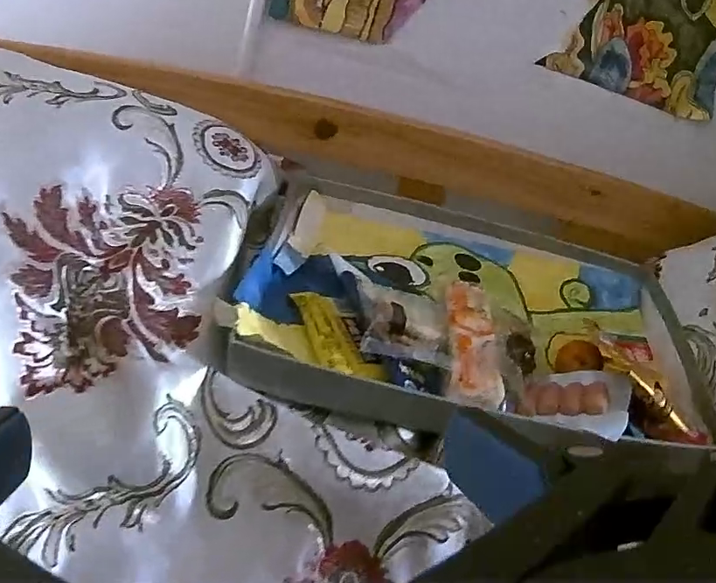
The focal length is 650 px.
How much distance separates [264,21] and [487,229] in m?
0.30

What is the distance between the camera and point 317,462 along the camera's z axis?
31.8 cm

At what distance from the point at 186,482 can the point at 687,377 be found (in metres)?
0.38

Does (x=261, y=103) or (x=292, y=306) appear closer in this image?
(x=292, y=306)

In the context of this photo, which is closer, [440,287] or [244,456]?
[244,456]

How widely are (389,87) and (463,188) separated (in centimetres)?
13.0

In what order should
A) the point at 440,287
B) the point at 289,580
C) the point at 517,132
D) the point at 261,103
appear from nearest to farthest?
the point at 289,580 < the point at 440,287 < the point at 261,103 < the point at 517,132

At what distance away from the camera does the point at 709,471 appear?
0.09 metres

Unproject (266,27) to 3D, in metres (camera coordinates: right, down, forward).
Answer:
(-0.086, -0.265, 0.611)

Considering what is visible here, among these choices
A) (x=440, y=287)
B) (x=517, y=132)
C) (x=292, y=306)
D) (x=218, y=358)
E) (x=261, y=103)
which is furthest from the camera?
(x=517, y=132)

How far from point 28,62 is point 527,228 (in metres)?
0.49

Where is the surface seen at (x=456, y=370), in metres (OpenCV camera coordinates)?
(0.063, 0.050, 0.405)

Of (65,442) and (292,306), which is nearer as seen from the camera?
(65,442)

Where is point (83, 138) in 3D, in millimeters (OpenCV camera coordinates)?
(-191, -108, 417)

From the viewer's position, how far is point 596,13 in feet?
2.04

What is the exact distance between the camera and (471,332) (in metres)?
0.44

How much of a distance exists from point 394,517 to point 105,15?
22.04 inches

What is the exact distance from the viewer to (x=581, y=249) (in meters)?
0.59

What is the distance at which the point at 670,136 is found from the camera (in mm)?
676

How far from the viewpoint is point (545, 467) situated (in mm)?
103

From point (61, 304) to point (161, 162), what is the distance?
0.14 m

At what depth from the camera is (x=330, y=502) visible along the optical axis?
317mm

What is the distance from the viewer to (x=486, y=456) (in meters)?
0.12
